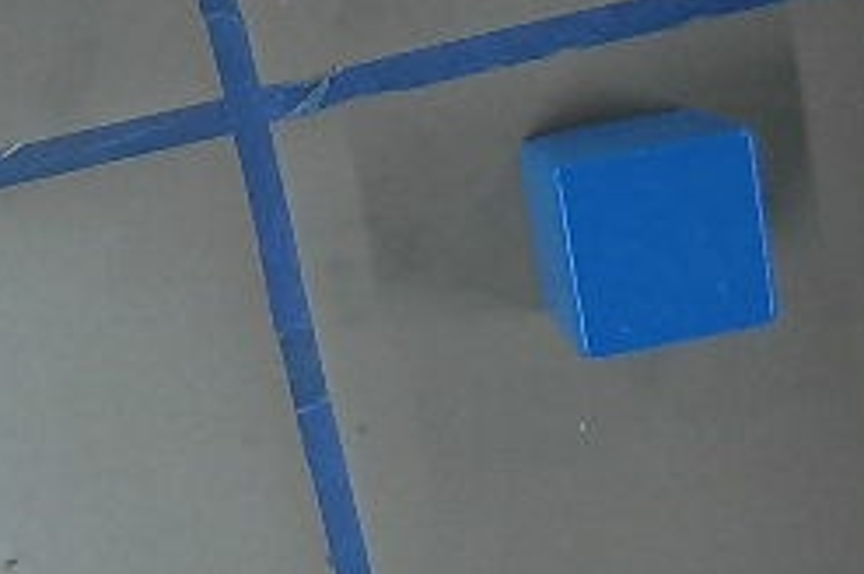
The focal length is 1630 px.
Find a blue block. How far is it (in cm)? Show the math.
Location: (648, 222)
Endpoints: (633, 122), (669, 339)
Apparent size = √((669 - 633)² + (339 - 122)²) = 220 px
Physical size ≈ 5.5 cm
Distance from the camera = focal length × physical size / apparent size = 1630 × 5.5 / 220 = 40.8 cm
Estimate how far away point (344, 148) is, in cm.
43.8
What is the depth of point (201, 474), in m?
0.46
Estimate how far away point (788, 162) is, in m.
0.44
